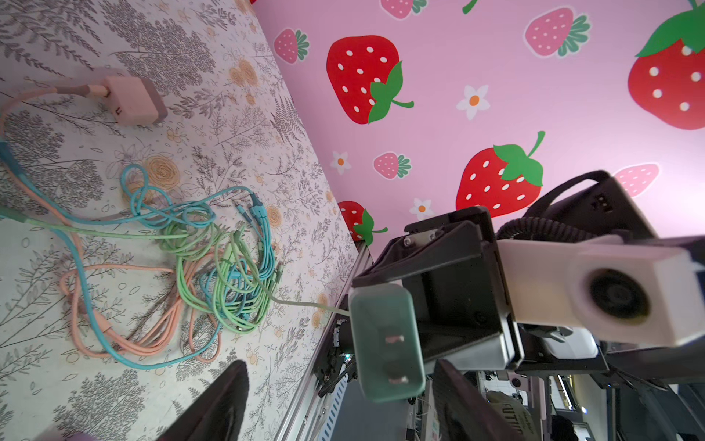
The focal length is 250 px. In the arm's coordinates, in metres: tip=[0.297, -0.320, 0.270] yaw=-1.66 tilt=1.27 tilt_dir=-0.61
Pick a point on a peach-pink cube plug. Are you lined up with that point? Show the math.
Peach-pink cube plug: pixel (132, 99)
Where the gripper would land if it went straight down: (98, 372)
Gap right in the picture ~ -0.072 m (measured in the arm's xy plane; from this camera angle, the point appears right of the landing spot)
Gap up in the picture ~ 0.239 m
Picture right, in the arm's axes = (cos(yaw), sin(yaw)) = (cos(-1.66), sin(-1.66)) = (-0.089, -0.996)
Picture up, in the arm's axes = (-sin(yaw), cos(yaw)) = (0.996, -0.089)
Move = gap right * picture right + gap up * picture up = -0.072 * (-0.089, -0.996) + 0.239 * (0.996, -0.089) = (0.244, 0.050) m
Goal = tip + move = (0.297, -0.320) + (0.244, 0.050) = (0.541, -0.270) m
Length of the move = sqrt(0.244**2 + 0.050**2) = 0.249 m
Lined up (within 0.02 m)? 0.249 >= 0.02, so no
